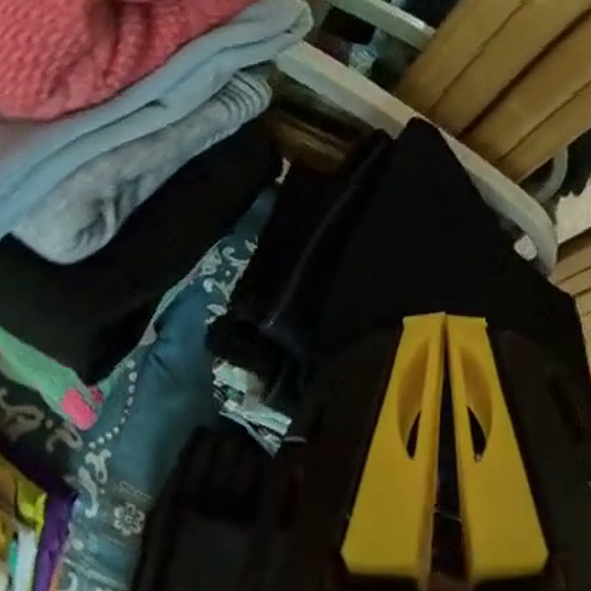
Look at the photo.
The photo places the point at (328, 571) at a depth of 59 millimetres.
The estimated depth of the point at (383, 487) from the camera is 70 millimetres.
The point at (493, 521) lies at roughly 58 millimetres from the camera.
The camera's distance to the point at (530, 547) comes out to 51 millimetres.
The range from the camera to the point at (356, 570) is 59 millimetres.
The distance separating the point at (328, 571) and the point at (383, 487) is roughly 20 millimetres.
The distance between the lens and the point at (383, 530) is 63 millimetres.
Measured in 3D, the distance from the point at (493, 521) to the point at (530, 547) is 8 millimetres.
